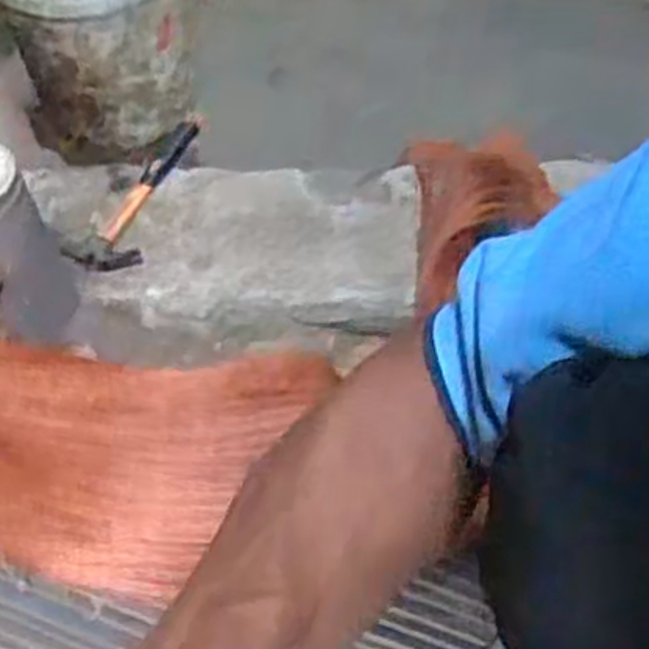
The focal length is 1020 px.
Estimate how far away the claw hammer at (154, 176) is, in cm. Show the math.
Edges: (65, 255), (199, 121)
True span across the line of sight ≈ 23.3 cm
Span in the image = √((199 − 65)² + (255 − 121)²) = 190 px
Distance = focal length × true span ÷ span in the image = 1020 × 23.3 ÷ 190 = 125.1 cm
